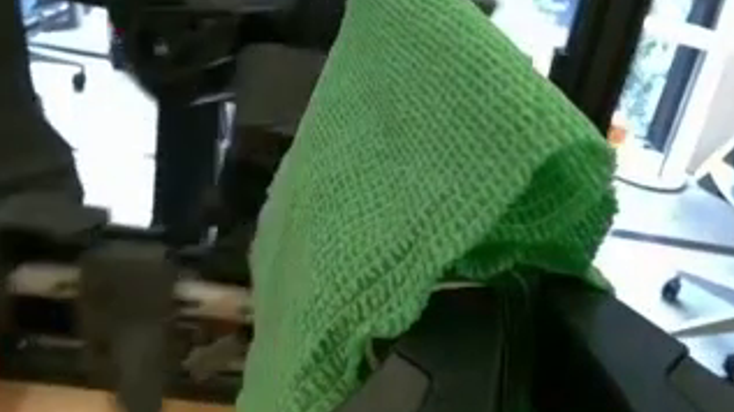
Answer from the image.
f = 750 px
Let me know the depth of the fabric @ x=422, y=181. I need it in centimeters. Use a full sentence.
The fabric @ x=422, y=181 appears at a camera distance of 10.1 centimeters.
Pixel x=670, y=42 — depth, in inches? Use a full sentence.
Pixel x=670, y=42 lies at roughly 124.9 inches from the camera.
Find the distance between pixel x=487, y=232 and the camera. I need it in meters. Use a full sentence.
Pixel x=487, y=232 appears at a camera distance of 0.091 meters.
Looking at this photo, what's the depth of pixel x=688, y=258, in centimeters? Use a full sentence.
The z-distance from the camera to pixel x=688, y=258 is 258.9 centimeters.
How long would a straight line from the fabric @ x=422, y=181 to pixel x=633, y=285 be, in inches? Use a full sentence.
A straight line from the fabric @ x=422, y=181 to pixel x=633, y=285 would be 95.1 inches long.
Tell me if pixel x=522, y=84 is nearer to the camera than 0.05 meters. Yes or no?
no
